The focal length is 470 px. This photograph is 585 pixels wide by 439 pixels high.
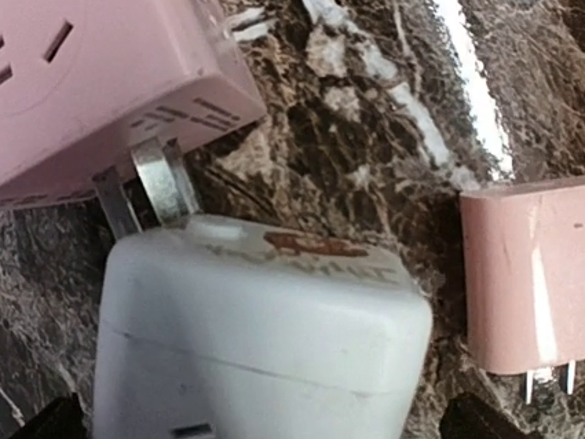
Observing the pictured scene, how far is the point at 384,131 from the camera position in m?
0.121

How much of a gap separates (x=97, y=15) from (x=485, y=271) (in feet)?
0.306

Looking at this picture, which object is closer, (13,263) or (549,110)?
(549,110)

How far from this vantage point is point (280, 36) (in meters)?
0.121

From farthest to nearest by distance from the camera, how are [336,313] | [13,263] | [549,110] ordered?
[13,263] → [549,110] → [336,313]

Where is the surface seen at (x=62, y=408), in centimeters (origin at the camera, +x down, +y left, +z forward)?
(4.0, 4.6, 8.5)

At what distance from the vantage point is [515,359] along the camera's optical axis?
98mm

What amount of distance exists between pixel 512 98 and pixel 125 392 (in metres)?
0.116

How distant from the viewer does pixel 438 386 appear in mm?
127

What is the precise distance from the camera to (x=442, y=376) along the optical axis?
126 mm

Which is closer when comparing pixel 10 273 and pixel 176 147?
pixel 176 147

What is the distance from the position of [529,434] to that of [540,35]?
11.9 centimetres

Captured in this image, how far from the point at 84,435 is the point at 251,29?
11.1cm

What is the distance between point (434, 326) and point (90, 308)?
102 millimetres

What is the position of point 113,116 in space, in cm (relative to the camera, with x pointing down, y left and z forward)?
(-1.5, 2.7, 6.7)

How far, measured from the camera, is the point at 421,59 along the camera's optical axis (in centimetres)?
11.8

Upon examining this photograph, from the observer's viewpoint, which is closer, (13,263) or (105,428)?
(105,428)

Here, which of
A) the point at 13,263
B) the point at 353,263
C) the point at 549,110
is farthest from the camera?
the point at 13,263

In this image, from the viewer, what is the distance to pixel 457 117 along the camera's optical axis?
11.9 cm

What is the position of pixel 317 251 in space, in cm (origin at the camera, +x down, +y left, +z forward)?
(0.6, -0.5, 9.5)

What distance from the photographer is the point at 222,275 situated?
7.3cm

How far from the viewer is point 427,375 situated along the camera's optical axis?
0.127 m

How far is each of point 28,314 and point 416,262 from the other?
0.123 meters
